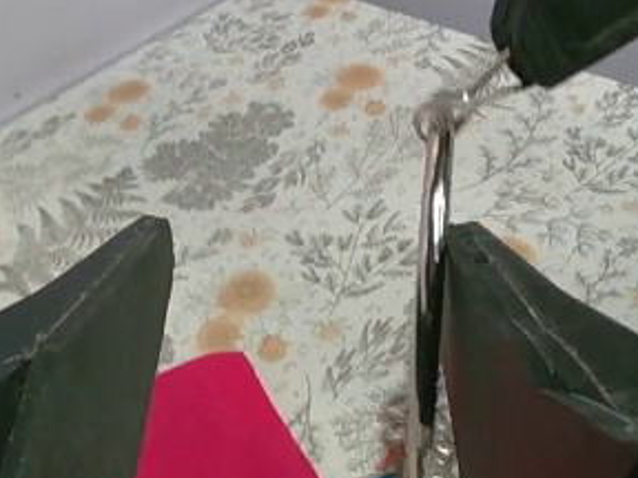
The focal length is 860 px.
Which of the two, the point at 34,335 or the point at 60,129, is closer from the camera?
the point at 34,335

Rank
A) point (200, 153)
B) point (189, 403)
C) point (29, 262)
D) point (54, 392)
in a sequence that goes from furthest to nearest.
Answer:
point (200, 153) → point (29, 262) → point (189, 403) → point (54, 392)

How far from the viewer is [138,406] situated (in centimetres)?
12.9

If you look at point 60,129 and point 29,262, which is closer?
point 29,262

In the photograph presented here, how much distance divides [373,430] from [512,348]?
0.429m

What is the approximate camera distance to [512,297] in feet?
0.352

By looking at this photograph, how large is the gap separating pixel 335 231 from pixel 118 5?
15.35 inches

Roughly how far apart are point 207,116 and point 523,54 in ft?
2.123

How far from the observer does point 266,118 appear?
75.8cm

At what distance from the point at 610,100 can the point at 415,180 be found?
196mm

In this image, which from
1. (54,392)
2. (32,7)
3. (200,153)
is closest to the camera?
(54,392)

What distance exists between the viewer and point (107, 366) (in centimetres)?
10.9

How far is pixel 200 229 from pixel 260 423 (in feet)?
0.644

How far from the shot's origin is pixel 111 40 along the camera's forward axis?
0.871 meters

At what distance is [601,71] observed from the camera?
0.803 metres

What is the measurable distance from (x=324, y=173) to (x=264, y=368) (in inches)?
7.68

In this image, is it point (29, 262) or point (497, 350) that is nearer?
point (497, 350)

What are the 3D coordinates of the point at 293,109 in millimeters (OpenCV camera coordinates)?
(-23, -117, 766)

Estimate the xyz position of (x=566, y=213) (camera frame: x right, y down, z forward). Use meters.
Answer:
(0.181, -0.019, 0.634)

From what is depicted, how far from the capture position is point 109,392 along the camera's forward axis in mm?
111

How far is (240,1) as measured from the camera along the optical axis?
0.928 m

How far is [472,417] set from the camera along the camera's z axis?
12.3cm

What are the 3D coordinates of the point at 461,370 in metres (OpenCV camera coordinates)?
(0.022, 0.020, 0.135)
